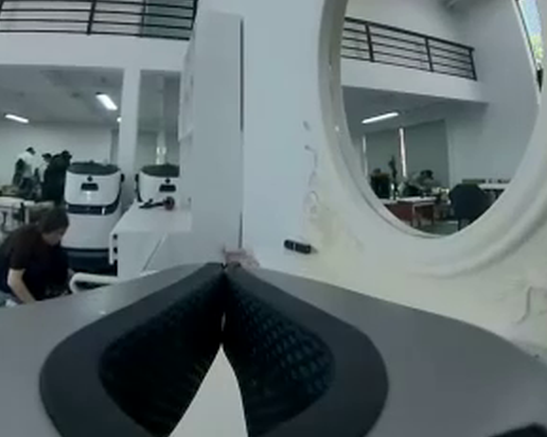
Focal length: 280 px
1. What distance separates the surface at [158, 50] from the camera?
2.97 meters.
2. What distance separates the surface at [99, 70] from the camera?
2.82 meters.
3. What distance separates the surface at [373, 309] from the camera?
0.09 meters.
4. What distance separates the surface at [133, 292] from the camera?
0.09 meters.
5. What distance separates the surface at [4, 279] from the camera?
1.37 meters.
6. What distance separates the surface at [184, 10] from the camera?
3.12 meters.
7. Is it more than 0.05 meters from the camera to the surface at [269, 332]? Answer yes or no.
Yes.
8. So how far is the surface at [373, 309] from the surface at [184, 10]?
4.37 meters.
